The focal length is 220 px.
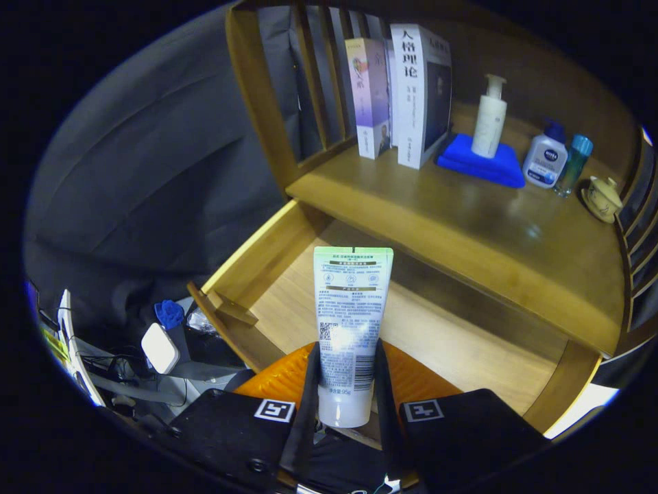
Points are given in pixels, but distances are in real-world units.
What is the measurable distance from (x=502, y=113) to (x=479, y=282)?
285 millimetres

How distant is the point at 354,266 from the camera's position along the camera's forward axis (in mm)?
115

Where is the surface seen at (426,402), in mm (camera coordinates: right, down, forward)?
(34, 65, 57)

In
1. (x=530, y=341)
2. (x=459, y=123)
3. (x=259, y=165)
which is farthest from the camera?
(x=259, y=165)

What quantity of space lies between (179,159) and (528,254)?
87.3 centimetres

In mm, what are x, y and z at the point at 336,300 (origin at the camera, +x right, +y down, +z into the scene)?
(4, 33, 120)

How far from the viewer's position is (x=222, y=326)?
7.42 inches

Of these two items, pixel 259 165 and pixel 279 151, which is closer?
pixel 279 151

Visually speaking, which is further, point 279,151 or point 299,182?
point 299,182

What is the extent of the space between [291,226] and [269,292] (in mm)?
121

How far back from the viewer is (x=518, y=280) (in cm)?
15.5

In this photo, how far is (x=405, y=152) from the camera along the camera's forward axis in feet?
0.890

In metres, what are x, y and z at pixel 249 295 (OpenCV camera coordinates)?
(-0.116, 0.078, 0.305)

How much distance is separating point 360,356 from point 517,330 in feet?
0.865

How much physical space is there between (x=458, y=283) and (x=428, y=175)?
18.1 cm

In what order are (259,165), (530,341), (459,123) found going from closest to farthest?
1. (530,341)
2. (459,123)
3. (259,165)

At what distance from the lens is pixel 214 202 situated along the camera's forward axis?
75.5 cm

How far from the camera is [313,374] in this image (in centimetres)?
10.1

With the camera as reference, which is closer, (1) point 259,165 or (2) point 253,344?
(2) point 253,344

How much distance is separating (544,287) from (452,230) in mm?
126

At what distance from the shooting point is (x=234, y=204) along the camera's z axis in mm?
811

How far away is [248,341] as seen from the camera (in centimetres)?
21.0

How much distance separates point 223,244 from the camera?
876mm
